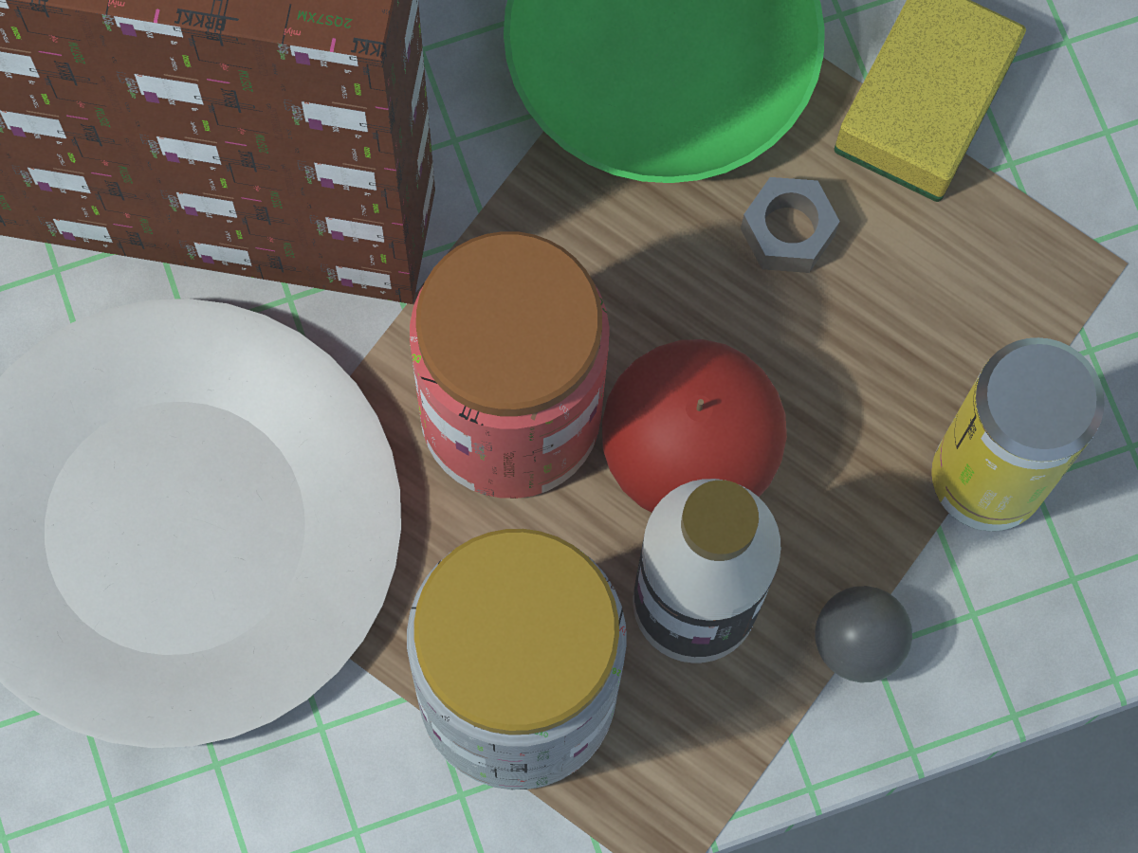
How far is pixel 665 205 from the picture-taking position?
50.21 inches

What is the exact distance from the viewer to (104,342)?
4.055 feet

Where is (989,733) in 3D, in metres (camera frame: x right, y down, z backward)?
(0.188, 0.137, -1.213)

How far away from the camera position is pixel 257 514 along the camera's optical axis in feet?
4.03

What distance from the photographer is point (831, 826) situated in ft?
6.82

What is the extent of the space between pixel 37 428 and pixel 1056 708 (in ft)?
1.56

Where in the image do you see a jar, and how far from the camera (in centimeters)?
(517, 657), 106.3 centimeters

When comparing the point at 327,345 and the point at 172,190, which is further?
the point at 327,345

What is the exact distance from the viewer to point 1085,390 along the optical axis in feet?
3.66

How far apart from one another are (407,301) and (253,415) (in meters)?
0.09

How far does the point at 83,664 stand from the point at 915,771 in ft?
1.22

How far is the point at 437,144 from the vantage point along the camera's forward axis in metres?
1.28

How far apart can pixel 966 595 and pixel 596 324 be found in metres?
0.24

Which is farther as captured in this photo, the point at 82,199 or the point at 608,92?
the point at 608,92

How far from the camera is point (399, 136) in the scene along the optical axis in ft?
3.56

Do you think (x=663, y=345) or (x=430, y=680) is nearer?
(x=430, y=680)

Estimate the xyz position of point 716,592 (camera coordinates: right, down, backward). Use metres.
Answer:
(0.060, 0.067, -1.097)

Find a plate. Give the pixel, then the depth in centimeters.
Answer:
(186,522), 122.7 centimeters

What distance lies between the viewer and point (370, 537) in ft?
3.98
